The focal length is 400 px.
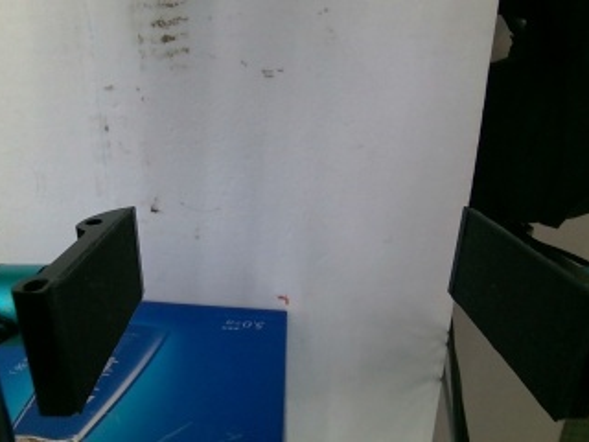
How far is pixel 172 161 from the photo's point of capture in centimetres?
32.1

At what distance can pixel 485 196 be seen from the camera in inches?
17.40

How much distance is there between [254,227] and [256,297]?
0.065 metres

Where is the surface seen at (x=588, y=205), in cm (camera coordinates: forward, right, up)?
(43.2, 29.8, 1.6)

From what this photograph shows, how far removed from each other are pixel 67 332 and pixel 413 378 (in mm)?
366

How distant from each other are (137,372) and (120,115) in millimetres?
197

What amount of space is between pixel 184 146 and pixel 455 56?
216 millimetres

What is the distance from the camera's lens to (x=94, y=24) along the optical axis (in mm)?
293

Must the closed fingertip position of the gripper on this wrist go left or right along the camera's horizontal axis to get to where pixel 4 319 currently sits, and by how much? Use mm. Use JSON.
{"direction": "left", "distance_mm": 55}

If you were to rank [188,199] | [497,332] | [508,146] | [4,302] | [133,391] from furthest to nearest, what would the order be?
[508,146] > [188,199] > [133,391] > [497,332] > [4,302]

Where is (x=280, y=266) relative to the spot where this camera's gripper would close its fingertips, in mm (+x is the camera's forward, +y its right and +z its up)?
(233, -13, -32)

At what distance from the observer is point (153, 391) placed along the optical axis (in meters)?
0.243

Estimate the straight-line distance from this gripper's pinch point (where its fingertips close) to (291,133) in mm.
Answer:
217

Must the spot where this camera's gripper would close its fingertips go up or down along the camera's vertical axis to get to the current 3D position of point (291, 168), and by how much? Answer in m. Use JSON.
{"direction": "up", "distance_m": 0.050}

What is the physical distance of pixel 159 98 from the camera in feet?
1.011

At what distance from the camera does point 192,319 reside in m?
0.330

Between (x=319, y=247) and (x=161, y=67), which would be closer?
(x=161, y=67)

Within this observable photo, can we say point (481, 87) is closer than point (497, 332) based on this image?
No

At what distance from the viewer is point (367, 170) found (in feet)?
1.067

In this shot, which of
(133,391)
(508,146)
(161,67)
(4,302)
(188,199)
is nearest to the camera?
(4,302)

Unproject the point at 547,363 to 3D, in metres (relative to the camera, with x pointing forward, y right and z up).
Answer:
(0.079, 0.047, -0.027)

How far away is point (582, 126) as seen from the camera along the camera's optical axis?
39.9 cm

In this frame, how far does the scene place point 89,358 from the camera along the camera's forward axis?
0.249 ft

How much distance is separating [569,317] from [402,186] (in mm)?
262

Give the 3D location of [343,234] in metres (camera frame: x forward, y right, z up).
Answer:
(0.340, 0.040, -0.011)

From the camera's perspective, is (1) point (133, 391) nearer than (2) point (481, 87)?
Yes

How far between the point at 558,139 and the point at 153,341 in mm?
418
